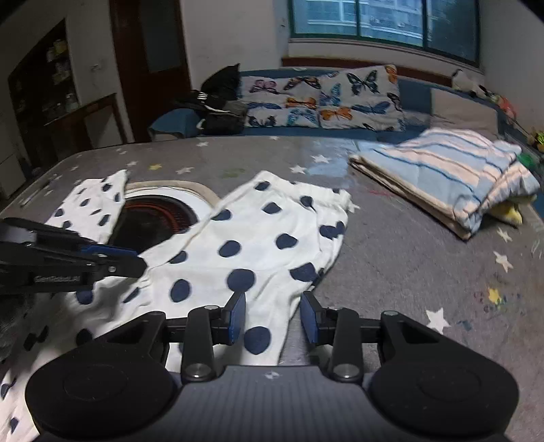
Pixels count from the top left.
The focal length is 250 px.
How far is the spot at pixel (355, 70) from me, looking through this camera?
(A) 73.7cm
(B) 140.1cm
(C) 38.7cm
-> (B) 140.1cm
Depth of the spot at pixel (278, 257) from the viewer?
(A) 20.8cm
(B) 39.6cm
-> (A) 20.8cm
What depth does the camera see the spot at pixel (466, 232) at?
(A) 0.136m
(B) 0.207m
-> (B) 0.207m
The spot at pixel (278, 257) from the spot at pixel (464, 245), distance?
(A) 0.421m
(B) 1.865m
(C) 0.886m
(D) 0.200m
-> (D) 0.200m
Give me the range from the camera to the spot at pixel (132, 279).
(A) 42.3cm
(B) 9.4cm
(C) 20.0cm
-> (C) 20.0cm
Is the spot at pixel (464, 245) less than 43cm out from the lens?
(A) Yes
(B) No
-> (A) Yes
